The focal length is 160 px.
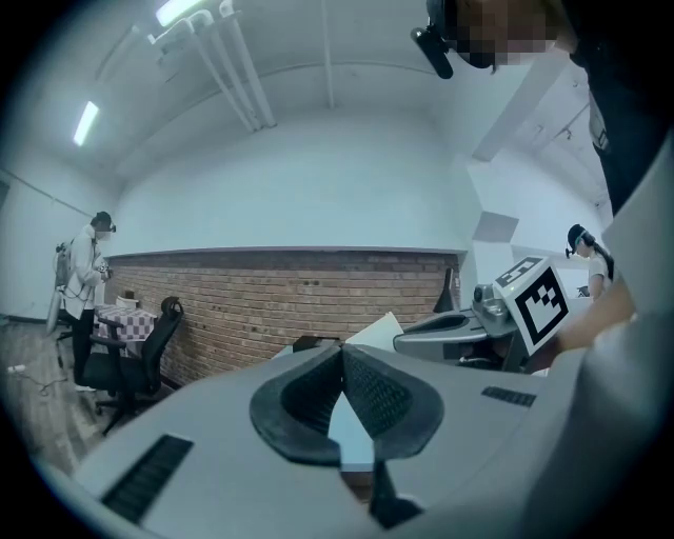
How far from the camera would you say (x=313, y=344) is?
847mm

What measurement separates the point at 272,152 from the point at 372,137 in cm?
89.6

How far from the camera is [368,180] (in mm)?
1070

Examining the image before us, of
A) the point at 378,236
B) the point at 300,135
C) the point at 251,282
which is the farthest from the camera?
the point at 300,135

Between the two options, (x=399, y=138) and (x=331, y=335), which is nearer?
(x=331, y=335)

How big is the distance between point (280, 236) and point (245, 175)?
732 mm

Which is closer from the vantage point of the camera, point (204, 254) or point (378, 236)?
point (378, 236)

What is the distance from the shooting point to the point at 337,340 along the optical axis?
0.972 meters

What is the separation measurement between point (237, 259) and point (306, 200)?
725 millimetres

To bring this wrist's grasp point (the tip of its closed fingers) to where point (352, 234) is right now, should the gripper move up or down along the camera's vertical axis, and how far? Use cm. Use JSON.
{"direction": "up", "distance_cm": 26.7}

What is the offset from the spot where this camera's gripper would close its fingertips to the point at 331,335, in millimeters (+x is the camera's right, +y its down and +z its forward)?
(-60, 399, 908)

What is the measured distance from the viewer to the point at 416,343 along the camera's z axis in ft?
0.520

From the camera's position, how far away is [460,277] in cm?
102.6

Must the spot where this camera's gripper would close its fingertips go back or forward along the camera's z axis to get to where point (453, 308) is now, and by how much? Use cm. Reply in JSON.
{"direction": "forward", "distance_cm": 60.2}

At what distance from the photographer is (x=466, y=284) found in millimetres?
970

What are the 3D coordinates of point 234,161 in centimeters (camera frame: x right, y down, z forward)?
(-100.5, -102.2, 120.5)

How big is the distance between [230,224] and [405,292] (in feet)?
4.569

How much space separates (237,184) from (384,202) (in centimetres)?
121.6

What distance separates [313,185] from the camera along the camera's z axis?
1086mm

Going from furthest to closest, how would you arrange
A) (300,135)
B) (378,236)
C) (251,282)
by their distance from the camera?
(300,135) → (251,282) → (378,236)

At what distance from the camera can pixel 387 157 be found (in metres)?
1.105

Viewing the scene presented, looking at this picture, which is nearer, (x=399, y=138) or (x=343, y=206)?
(x=343, y=206)

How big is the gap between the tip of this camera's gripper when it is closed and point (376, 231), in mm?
962

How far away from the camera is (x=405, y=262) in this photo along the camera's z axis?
1.085 m

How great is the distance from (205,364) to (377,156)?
2253mm

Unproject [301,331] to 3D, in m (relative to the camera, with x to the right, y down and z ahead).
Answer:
(-0.255, 0.434, 1.033)

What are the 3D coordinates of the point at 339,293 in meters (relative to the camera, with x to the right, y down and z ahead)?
(0.004, 0.173, 1.071)
